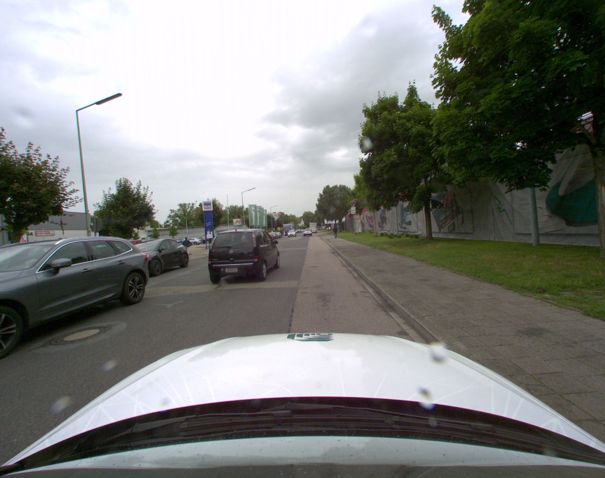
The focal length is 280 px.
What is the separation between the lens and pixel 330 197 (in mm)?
59205

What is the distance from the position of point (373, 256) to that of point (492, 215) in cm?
655

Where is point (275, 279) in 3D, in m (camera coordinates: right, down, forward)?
(-0.82, 1.21, 8.57)

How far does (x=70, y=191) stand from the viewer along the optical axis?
1435 cm

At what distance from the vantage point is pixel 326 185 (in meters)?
61.2

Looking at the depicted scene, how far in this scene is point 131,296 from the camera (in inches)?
260

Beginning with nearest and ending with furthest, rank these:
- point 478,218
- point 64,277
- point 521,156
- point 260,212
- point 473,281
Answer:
point 64,277, point 473,281, point 521,156, point 478,218, point 260,212

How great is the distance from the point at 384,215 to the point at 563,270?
2858 centimetres

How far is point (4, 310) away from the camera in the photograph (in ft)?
12.9

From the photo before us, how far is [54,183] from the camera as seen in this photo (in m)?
13.8

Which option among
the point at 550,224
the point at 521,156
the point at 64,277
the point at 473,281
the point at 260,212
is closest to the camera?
the point at 64,277

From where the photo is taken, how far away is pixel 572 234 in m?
9.45

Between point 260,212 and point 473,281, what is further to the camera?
point 260,212

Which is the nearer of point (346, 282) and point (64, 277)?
point (64, 277)

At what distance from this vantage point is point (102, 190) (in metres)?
21.9

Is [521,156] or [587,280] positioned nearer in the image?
[587,280]

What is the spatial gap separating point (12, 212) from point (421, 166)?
60.9ft

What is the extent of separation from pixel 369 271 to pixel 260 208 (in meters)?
48.9

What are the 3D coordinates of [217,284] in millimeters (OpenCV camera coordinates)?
(-2487, 1319, 8344)

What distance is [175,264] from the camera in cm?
1396

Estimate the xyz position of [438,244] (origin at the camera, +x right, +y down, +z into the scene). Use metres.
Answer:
(6.64, 0.28, 13.48)

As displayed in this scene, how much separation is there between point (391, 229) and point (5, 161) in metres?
29.9

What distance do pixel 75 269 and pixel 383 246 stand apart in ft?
45.1
